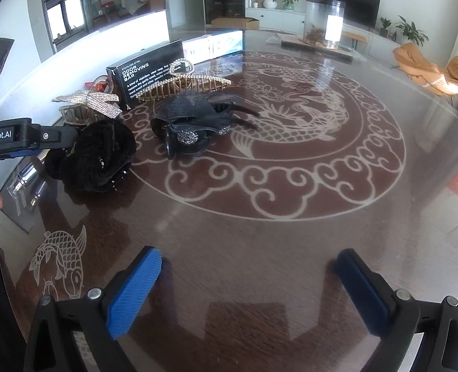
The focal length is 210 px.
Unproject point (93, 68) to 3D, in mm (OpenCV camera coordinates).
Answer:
(-246, -207, 269)

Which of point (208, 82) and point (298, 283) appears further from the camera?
point (208, 82)

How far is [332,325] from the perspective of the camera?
0.274 feet

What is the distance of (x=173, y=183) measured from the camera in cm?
15.0

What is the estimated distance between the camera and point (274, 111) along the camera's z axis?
0.198 metres

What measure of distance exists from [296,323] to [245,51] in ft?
1.326

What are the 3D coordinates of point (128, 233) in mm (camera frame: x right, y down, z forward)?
(-69, 31, 127)

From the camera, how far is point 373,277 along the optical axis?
0.068 m

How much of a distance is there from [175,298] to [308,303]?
73mm

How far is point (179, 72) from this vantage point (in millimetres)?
224

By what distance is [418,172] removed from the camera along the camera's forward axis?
14.0 cm

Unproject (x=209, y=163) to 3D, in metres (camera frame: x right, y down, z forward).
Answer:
(-0.015, -0.017, 0.159)

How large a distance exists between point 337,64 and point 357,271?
369 millimetres

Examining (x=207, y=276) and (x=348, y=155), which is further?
(x=348, y=155)

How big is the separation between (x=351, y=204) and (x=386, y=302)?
0.088 m

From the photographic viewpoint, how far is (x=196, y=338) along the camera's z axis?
0.087 m

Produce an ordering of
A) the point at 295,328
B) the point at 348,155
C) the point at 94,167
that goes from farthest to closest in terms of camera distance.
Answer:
the point at 348,155 > the point at 94,167 > the point at 295,328

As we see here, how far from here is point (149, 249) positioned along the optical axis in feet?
0.346

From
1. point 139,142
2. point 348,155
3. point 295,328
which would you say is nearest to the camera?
point 295,328

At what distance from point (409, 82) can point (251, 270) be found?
0.516 m

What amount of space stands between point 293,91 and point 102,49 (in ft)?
1.108

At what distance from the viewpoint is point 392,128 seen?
181 mm
